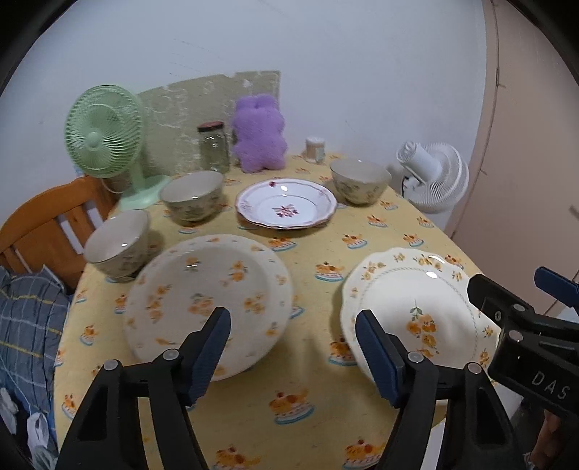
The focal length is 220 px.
Q1. Point 368,396 closer than point 443,173?
A1. yes

Q2. what is distance of point 442,375 to the camera
(Unit: cm)
A2. roughly 6.2 centimetres

Q3. Is point 448,154 in front of point 263,335, as seen from the camera?
A3. no

Q4. Determine whether point 316,104 is positioned at a distance of less than 37 centimetres from the camera.
A4. no

Q5. From where this photo was taken, how far away is point 310,93 in cm?
A5. roughly 54.4 centimetres

Q6. Please give distance of point 263,335 from point 316,104. (Unit: cm)
A6. roughly 65.9 centimetres

